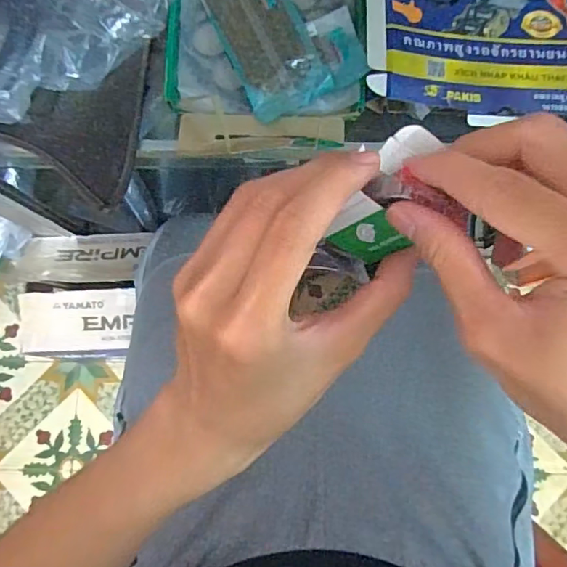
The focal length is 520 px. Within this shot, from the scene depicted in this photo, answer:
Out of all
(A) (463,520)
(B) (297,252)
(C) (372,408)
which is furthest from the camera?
(C) (372,408)

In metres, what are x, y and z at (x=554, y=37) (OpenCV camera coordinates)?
(0.302, -0.274, 0.567)

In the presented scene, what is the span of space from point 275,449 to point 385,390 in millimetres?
121

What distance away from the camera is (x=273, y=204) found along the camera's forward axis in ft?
0.69

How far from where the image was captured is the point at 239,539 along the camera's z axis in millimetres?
417

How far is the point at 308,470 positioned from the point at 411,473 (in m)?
0.09

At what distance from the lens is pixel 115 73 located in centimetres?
60.5

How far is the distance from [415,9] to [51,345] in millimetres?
705

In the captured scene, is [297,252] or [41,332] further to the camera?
[41,332]

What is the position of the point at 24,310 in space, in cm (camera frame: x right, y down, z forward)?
(-40.3, 4.1, 82.8)

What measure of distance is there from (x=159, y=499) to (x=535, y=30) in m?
0.60

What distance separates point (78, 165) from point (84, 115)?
60 mm

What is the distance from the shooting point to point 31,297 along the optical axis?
0.82 m

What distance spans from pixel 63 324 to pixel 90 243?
133mm

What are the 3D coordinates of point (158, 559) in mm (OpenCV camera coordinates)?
(-100, 222, 436)

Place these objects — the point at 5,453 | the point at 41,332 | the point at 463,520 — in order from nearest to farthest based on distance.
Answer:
the point at 463,520
the point at 41,332
the point at 5,453

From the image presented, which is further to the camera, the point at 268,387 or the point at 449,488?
the point at 449,488

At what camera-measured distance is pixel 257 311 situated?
19.8 centimetres

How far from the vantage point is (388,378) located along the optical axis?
515mm

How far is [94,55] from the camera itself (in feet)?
1.93

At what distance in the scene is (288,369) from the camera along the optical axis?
22.6cm

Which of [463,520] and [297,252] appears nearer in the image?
[297,252]

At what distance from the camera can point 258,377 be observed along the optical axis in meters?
0.22
